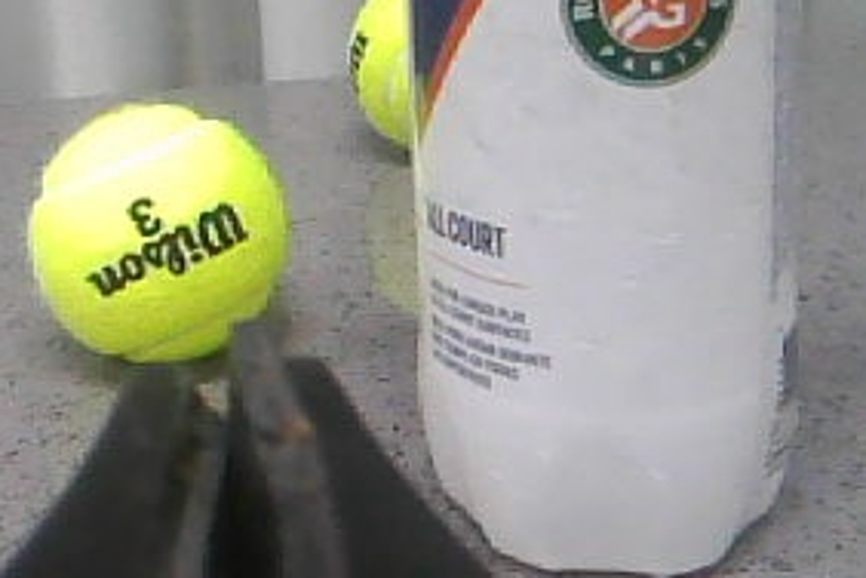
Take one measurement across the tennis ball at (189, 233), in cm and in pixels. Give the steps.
Actual size ≈ 6.6 cm
Edges: (29, 233), (287, 233)
Apparent size = 287 - 29 = 258 px
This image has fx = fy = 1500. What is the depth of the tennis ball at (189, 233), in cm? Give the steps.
Distance = focal length × actual size / apparent size = 1500 × 6.6 / 258 = 38.4 cm
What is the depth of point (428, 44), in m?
0.279
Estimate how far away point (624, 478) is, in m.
0.281
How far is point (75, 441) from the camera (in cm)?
36.3
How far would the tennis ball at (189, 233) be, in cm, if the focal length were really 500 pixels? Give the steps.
Distance = focal length × actual size / apparent size = 500 × 6.6 / 258 = 12.8 cm
